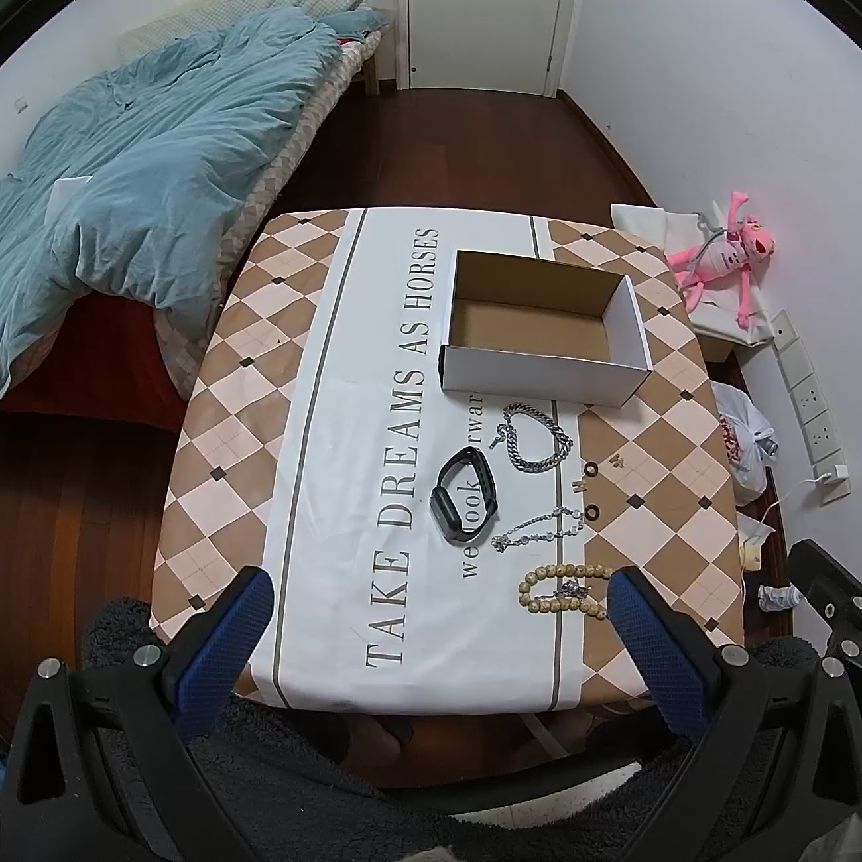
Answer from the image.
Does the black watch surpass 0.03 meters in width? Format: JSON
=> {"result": true}
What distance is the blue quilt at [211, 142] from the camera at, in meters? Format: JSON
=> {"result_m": 0.379}
